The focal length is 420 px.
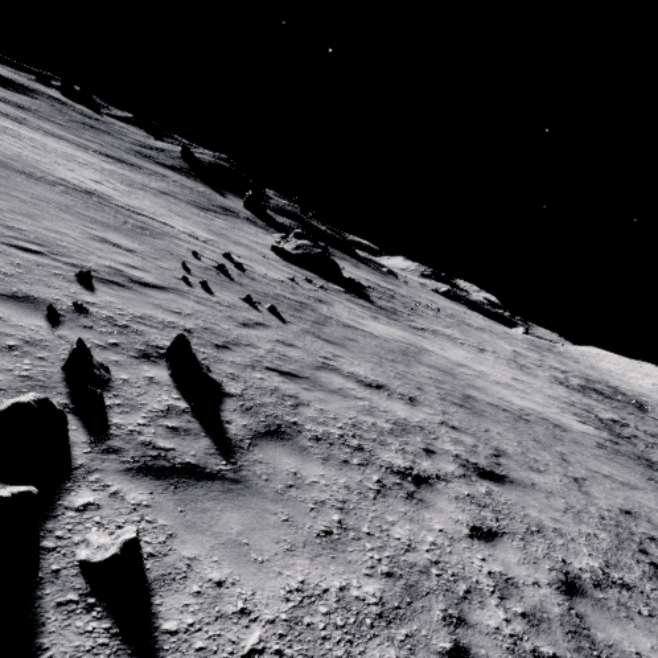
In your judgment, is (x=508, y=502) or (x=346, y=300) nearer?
(x=508, y=502)

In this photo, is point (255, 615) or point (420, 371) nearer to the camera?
point (255, 615)

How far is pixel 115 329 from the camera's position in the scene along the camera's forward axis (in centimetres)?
633

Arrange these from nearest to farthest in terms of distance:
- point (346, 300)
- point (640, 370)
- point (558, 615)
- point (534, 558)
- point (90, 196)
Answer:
point (558, 615) → point (534, 558) → point (90, 196) → point (346, 300) → point (640, 370)

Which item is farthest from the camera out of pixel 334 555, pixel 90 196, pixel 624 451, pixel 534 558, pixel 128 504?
pixel 90 196

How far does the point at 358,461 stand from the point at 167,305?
5.16 m

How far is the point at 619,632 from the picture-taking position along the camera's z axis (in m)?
4.62

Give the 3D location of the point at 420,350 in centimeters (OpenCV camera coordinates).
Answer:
(383, 95, 1783)

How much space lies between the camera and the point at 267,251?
107 ft

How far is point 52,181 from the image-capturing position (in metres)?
16.7

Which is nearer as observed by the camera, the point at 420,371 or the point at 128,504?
the point at 128,504

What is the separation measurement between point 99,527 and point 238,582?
42.7 inches

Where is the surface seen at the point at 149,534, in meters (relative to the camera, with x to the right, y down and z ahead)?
(-1.36, 1.56, 3.08)

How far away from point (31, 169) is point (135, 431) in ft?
59.0

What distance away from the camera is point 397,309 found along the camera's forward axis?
104 feet

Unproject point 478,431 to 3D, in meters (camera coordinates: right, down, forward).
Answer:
(3.53, 2.44, 9.97)

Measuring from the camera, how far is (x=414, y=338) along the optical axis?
2095cm

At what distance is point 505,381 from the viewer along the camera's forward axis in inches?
794

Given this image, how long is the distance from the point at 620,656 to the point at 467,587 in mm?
1743

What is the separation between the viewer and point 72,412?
403 centimetres

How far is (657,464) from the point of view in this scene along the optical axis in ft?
52.6

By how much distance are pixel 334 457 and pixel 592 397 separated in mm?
30890

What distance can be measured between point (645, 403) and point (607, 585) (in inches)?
1911
